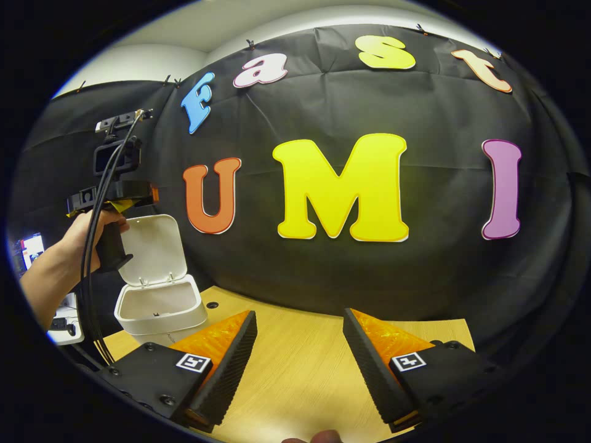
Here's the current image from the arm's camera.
1. Distance of the surface at (235, 97) from the lens? I need it in mm. Leave out the unit.
583
2. Say the depth of the surface at (330, 243). I need it in mm. Leave out the unit.
517
3. The surface at (325, 301) is how far from the surface at (343, 370)? I need it in mm. Leave out the unit.
270
4. Could you estimate how far the surface at (253, 277) is from the camera? I need it in mm. Leave out the unit.
662
5. What margin of depth does the surface at (279, 244) have over the surface at (431, 247)? I need it in mm. Leave out the unit.
184
6. Guess how far the surface at (343, 370) is from the lens. I need it in mm. Leave out the unit.
366
